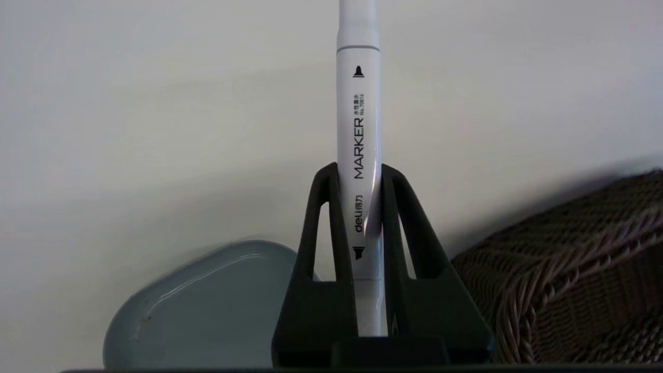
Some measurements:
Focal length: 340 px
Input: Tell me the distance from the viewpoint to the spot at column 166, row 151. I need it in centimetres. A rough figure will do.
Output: ~22 centimetres
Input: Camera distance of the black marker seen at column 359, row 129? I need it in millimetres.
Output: ~109 millimetres
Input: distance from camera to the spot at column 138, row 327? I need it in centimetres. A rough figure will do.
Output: ~21 centimetres
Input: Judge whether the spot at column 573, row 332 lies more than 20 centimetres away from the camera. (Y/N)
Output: Y
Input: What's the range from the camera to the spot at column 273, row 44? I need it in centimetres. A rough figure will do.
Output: ~23 centimetres
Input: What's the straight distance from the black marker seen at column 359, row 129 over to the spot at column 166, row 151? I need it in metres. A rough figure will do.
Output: ~0.16 metres
